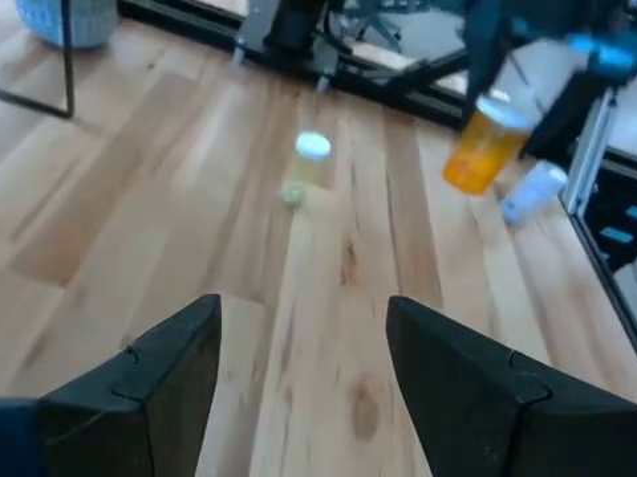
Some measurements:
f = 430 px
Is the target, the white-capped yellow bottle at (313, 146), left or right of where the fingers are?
right
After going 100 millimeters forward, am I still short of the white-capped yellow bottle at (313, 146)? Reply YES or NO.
YES
